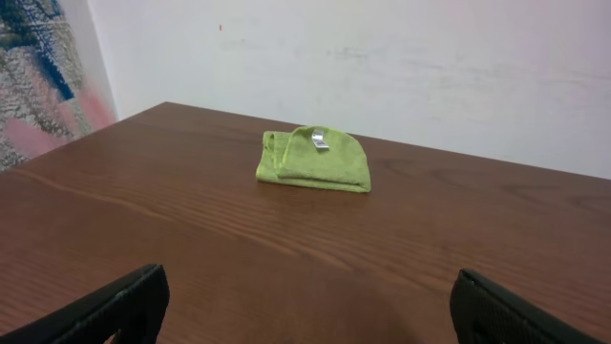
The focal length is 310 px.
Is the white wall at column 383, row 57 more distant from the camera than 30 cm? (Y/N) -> Y.
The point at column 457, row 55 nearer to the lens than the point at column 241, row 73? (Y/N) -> Y.
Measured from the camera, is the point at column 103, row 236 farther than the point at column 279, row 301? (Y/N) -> Y.
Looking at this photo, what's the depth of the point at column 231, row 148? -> 54.5 cm.
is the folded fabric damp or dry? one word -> Unknown
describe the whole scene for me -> A folded green cloth with a small pale tag-like patch sits near the back edge of a brown wooden surface, with a plain white wall behind it. Dark gripper fingers show at the bottom left and right corners. At the far left there's a blurry speckled area with blue and pinkish patches.
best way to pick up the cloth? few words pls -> Pinch a raised fold and lift
